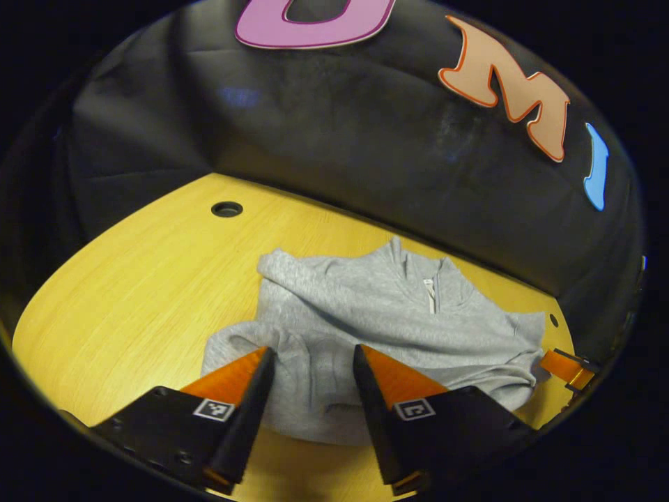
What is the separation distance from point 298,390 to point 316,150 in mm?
373

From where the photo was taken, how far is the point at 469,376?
0.159 meters

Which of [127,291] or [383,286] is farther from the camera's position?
[383,286]

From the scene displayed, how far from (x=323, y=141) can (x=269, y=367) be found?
0.359 m

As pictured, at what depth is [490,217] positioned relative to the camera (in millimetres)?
348

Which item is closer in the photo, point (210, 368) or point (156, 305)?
point (210, 368)

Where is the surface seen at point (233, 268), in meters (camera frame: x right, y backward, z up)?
(-0.112, -0.230, -0.021)

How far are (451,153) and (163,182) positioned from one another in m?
0.579

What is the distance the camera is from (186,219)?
0.274 metres

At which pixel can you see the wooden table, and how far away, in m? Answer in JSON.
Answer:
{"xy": [146, 293], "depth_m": 0.162}

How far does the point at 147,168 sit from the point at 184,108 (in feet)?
0.567

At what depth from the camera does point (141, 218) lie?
0.244 metres

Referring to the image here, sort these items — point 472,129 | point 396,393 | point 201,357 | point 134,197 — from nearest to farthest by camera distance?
1. point 396,393
2. point 201,357
3. point 472,129
4. point 134,197

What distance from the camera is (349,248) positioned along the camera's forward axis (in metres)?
0.328

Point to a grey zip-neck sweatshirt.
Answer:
[383, 321]

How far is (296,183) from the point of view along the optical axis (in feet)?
1.292

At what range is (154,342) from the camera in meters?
0.129

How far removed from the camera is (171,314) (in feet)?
0.518

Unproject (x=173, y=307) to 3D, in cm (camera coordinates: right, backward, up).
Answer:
(-15.0, -16.4, -6.1)
